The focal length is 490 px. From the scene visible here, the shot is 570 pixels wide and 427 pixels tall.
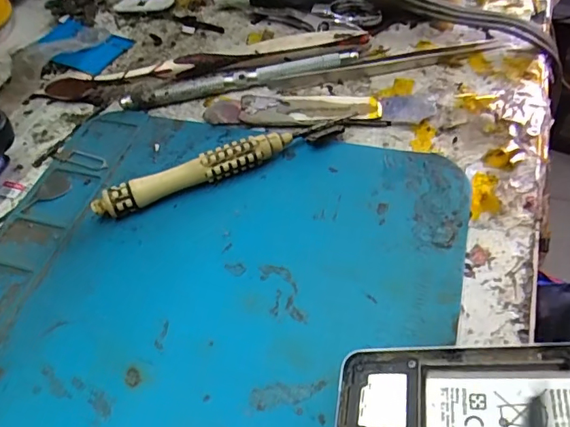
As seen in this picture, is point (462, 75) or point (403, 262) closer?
point (403, 262)

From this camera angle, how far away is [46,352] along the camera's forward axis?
18.2 cm

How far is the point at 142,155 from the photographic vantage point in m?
0.25

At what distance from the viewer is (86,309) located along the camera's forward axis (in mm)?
192

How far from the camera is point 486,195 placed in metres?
0.21

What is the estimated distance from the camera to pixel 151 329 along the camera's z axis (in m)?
0.18

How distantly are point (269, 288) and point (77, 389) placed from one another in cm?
7.7

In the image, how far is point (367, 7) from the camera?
1.006 ft

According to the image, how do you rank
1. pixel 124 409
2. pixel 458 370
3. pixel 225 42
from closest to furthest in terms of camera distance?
1. pixel 458 370
2. pixel 124 409
3. pixel 225 42

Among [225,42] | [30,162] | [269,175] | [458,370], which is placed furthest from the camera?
[225,42]

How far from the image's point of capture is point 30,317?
19.2 centimetres

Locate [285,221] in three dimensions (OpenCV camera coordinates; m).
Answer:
(0.000, 0.004, 0.211)

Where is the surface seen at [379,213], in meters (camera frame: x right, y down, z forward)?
(0.040, 0.000, 0.209)

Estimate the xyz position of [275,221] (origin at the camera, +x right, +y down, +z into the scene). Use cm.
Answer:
(-0.4, 0.3, 21.2)

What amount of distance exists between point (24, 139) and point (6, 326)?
117 mm

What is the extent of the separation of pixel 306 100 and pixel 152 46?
0.12m

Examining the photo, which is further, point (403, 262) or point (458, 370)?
point (403, 262)

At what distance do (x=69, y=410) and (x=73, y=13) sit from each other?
0.912 feet

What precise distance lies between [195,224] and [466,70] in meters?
0.17

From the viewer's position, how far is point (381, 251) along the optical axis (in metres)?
0.20

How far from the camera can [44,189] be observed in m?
0.24

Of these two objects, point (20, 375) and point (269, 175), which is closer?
point (20, 375)

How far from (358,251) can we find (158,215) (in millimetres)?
89
